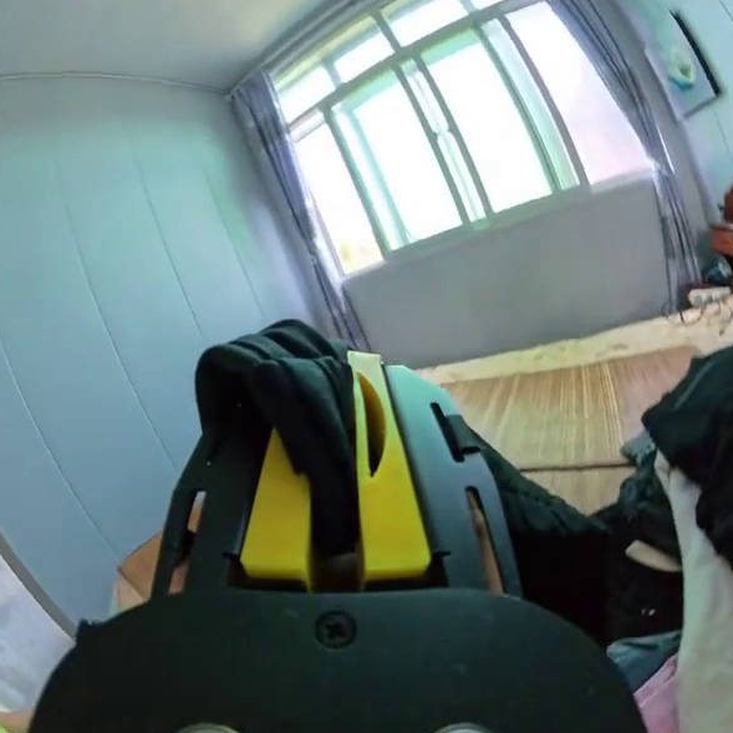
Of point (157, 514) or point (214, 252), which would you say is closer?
point (157, 514)

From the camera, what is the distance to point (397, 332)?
292.6 centimetres

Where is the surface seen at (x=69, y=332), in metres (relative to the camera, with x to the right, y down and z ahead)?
(-1.671, -0.193, 1.509)

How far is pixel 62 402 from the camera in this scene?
1.434 m

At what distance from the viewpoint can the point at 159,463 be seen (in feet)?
6.098

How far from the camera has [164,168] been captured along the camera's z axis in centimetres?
213.1

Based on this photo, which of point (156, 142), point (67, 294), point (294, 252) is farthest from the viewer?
point (294, 252)

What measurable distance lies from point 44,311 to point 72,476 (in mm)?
927

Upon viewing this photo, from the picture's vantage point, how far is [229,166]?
104.97 inches

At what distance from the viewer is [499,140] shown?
2.081m

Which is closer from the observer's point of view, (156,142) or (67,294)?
(67,294)

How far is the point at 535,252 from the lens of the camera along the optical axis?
218.3 centimetres

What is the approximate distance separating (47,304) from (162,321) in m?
0.756

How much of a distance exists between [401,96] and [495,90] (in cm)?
75.6

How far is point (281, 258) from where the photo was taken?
3.046 meters

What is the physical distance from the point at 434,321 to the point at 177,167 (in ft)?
7.923

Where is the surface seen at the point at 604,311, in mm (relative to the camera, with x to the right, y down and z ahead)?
(1628, -370, 2058)

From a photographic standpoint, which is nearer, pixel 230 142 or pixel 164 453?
pixel 164 453

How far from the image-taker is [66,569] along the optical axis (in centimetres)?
122.7

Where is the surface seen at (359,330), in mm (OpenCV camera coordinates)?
(-65, -324, 3108)

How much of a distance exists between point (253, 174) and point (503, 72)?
7.601 feet

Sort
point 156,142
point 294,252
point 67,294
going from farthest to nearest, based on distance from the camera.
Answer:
point 294,252 > point 156,142 > point 67,294

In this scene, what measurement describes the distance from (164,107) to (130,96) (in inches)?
12.95
